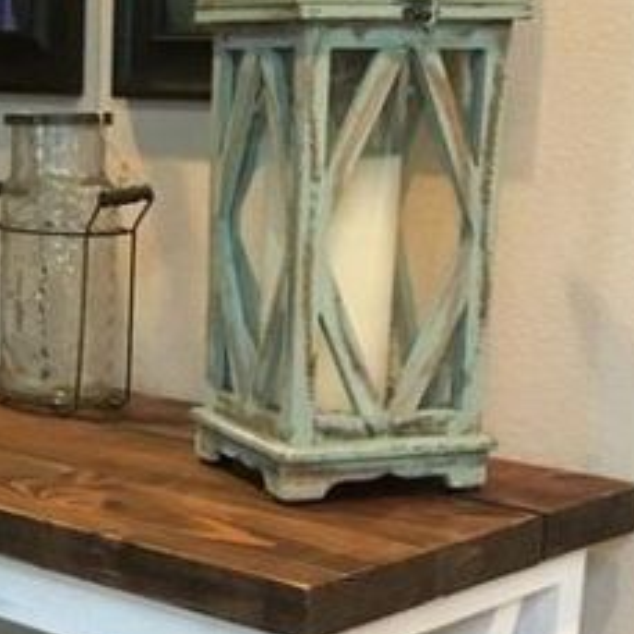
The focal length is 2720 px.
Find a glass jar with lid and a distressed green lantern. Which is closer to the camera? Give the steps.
Glass jar with lid: at (62, 267), depth ~ 250.3 cm
Distressed green lantern: at (352, 170), depth ~ 215.9 cm
Compare the depths: 215.9 < 250.3
Closer: distressed green lantern
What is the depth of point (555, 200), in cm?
230.6
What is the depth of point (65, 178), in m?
2.50
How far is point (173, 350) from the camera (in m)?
2.60
